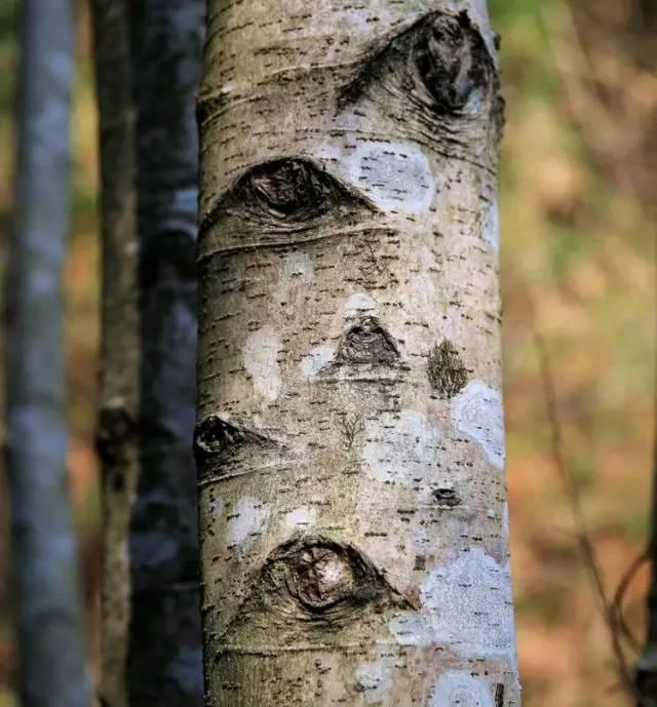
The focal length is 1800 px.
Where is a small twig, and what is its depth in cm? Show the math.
Position in the image: (582, 522)
Endpoints: (530, 301), (641, 704)
Span in pixels = √((641 - 530)² + (704 - 301)²) = 418 px
True span ≈ 43.6 cm
Depth = focal length × true span / span in pixels = 1800 × 43.6 / 418 = 187.8 cm
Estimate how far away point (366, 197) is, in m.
1.15
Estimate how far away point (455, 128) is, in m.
1.19
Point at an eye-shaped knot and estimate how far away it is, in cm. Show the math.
Position in the image: (452, 60)
Endpoints: (441, 13), (461, 108)
Span in pixels = √((461 - 441)² + (108 - 13)²) = 97 px
True span ≈ 6.3 cm
Depth = focal length × true span / span in pixels = 1800 × 6.3 / 97 = 116.9 cm
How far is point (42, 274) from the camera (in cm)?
245.8
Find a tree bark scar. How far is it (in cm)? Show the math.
Position in the image: (316, 585)
Endpoints: (250, 591), (386, 581)
Span in pixels = √((386 - 250)² + (591 - 581)²) = 136 px
True span ≈ 8.3 cm
Depth = focal length × true span / span in pixels = 1800 × 8.3 / 136 = 109.9 cm
